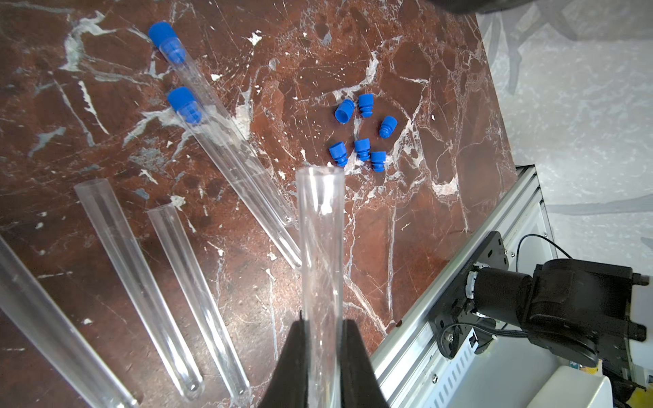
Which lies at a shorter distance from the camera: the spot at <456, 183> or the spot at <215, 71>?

the spot at <215, 71>

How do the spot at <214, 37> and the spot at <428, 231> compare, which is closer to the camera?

the spot at <214, 37>

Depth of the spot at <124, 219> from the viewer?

147 mm

